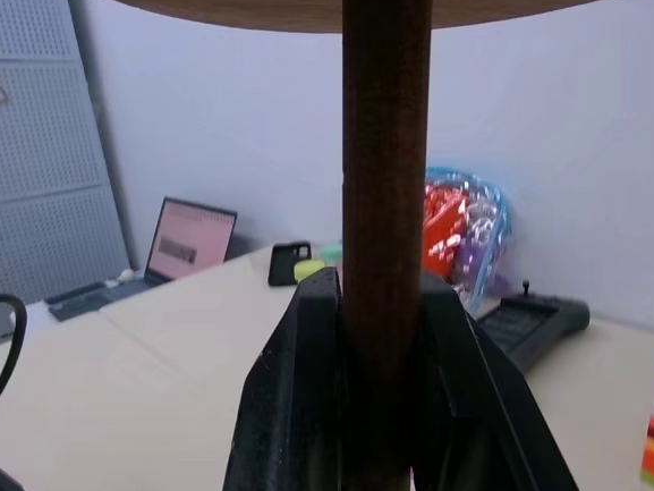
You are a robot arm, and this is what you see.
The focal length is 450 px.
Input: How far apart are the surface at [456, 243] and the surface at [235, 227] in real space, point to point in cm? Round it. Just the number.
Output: 59
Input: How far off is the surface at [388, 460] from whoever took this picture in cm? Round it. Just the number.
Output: 7
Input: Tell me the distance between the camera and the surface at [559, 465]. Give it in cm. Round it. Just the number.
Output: 6
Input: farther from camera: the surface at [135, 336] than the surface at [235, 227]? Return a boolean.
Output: False
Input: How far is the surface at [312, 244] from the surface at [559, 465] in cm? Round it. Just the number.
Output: 83
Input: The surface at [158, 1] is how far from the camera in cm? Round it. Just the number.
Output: 9
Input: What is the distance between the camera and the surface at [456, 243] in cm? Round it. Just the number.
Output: 64
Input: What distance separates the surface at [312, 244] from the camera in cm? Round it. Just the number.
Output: 89
